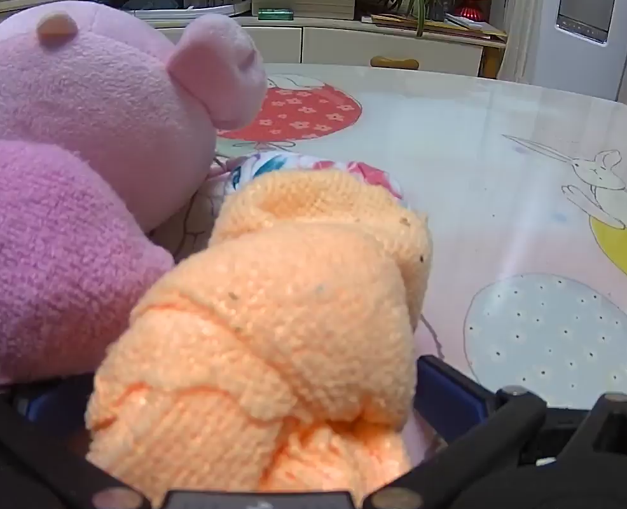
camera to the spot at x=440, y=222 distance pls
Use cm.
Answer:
Approximately 22 centimeters
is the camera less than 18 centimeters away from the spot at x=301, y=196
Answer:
Yes
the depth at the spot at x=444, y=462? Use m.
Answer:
Approximately 0.07 meters
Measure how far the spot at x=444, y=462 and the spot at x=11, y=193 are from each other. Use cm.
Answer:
Approximately 10 centimeters
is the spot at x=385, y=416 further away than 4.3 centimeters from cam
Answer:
Yes
